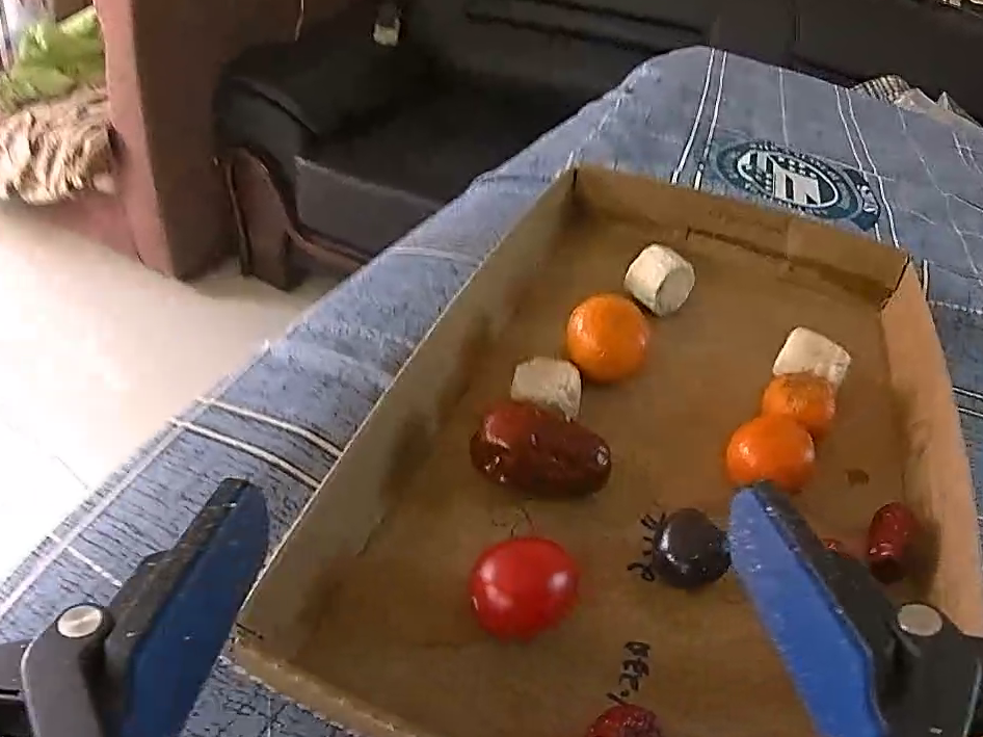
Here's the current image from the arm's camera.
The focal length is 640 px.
Query: Edge to edge, how wide is the dark red date located at (523, 445)?
Result: About 1.1 in
Query: Hey, which is nearer the camera, the dark red date located at (523, 445) or the shallow cardboard tray located at (361, 624)?
Result: The shallow cardboard tray
Query: Estimate how far from the lens the red fruit located at (523, 586) is.
Result: About 6.5 in
Query: Please, the length of the dark red date located at (523, 445)?
Result: About 1.9 in
